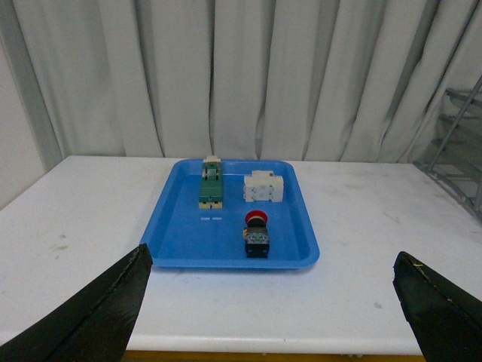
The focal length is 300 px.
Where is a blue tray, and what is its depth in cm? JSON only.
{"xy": [181, 233], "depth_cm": 51.1}
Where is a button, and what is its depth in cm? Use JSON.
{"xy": [256, 233], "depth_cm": 46.3}
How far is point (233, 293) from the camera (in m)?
0.408
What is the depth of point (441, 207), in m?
0.599
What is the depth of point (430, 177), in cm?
70.4
